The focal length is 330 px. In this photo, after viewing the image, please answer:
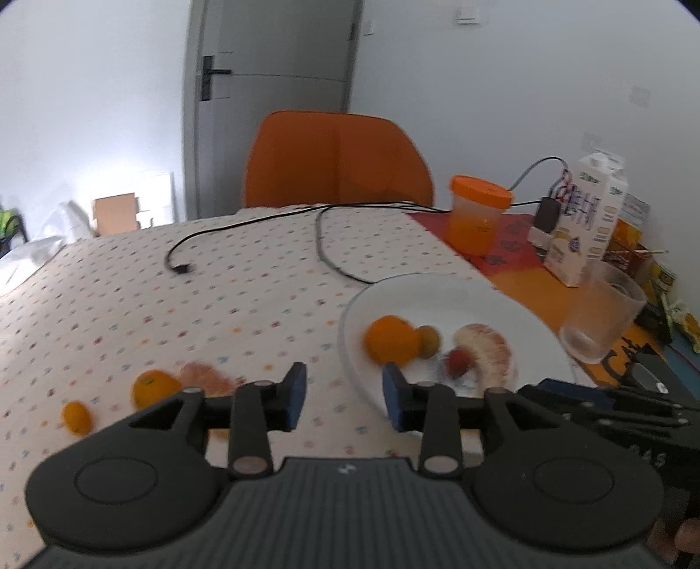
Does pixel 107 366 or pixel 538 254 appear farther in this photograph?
pixel 538 254

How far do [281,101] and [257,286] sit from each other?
57.92 inches

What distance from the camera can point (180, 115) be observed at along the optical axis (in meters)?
1.250

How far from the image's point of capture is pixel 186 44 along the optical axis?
103.8cm

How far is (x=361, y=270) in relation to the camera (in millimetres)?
392

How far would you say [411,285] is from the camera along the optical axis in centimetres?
31.5

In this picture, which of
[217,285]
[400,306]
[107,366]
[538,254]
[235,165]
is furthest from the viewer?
[235,165]

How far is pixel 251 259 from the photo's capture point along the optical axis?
0.386m

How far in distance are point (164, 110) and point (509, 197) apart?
1.530 meters

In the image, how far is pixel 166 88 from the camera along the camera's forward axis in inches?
44.67

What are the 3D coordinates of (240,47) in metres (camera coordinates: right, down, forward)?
(-0.506, -1.171, 1.170)

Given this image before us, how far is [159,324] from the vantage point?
271 mm

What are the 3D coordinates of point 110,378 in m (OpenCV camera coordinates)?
(-0.194, 0.071, 0.208)

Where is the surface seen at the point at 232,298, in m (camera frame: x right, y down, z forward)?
(-0.116, 0.006, 0.318)

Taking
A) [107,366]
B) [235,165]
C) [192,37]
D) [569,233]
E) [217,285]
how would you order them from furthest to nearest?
[235,165] → [192,37] → [569,233] → [217,285] → [107,366]

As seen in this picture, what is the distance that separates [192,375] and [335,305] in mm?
162

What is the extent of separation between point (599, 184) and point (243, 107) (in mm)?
1538

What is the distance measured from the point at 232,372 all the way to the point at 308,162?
22.78 inches

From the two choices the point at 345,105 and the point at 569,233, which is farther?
the point at 345,105

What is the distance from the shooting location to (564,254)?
17.46 inches

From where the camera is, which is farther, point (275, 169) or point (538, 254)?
point (275, 169)

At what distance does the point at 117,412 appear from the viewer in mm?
186

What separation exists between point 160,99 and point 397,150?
47.74 inches
